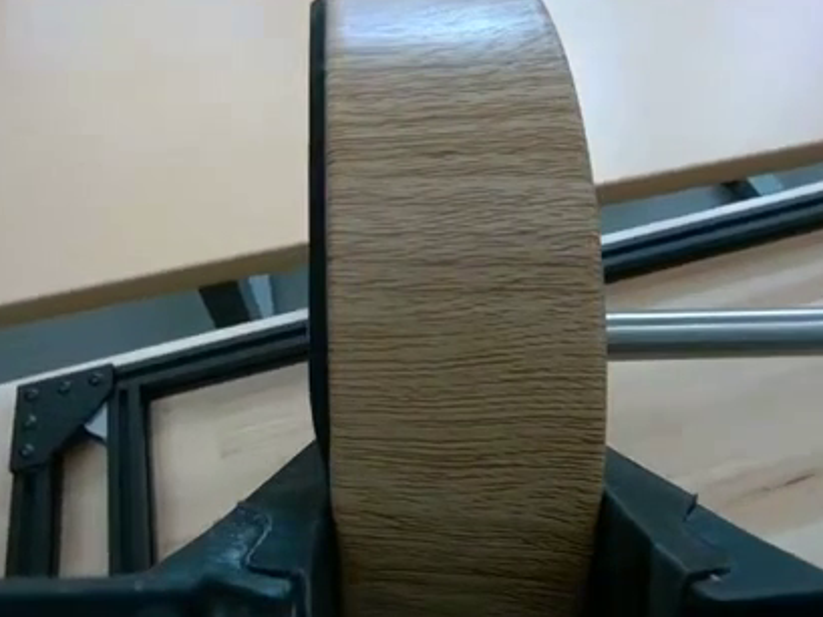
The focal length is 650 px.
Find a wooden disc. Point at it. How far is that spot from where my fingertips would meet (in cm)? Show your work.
Where the fingertips would meet: at (457, 455), depth ≈ 11.0 cm
Wooden disc: at (457, 318), depth ≈ 8.2 cm
Forward = object depth − fingertip depth = 8.2 − 11.0 = -2.8 cm
Right of the fingertips ≈ -0.3 cm
Down from the fingertips ≈ -2.2 cm
Total distance = √(forward² + right² + down²) = √((-2.8)² + (-0.3)² + (-2.2)²) = 3.6 cm
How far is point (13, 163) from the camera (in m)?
0.611
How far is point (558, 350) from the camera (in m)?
0.082
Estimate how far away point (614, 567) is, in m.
0.079
